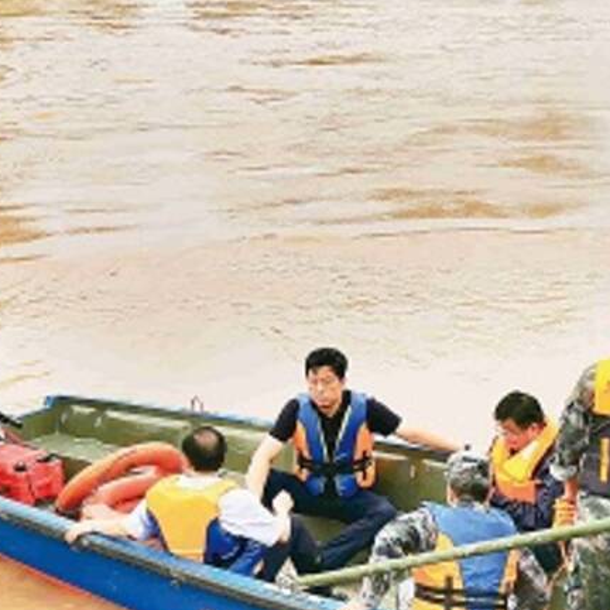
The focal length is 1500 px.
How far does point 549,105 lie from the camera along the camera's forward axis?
71.4 feet

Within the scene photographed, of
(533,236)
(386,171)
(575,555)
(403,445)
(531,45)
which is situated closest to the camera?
(575,555)

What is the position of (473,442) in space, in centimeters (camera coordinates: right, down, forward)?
(103, 84, 919)

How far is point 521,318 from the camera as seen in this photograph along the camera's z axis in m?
11.3

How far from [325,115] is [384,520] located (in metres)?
15.1

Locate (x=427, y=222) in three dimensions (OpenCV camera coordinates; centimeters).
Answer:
(118, -79, 1439)

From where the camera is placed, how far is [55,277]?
12.7 meters

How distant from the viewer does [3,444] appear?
297 inches

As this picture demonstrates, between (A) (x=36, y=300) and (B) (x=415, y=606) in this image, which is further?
(A) (x=36, y=300)

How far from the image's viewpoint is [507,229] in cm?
1414

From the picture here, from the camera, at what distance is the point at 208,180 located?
16.6 metres

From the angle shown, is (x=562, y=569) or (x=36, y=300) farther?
(x=36, y=300)

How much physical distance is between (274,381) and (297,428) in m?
3.81

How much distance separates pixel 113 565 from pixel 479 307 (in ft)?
19.3

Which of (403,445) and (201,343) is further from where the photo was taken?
(201,343)

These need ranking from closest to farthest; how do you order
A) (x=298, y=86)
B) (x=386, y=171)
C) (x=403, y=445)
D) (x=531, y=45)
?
(x=403, y=445)
(x=386, y=171)
(x=298, y=86)
(x=531, y=45)

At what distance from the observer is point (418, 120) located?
20.5 metres

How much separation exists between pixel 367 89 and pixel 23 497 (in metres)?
16.9

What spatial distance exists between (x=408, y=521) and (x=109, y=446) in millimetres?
3160

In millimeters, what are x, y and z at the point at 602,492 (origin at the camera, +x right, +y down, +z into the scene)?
(988, 622, 4984)

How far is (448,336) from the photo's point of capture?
11.0 m

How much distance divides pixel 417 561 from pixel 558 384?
520cm

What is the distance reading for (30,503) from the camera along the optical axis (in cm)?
731
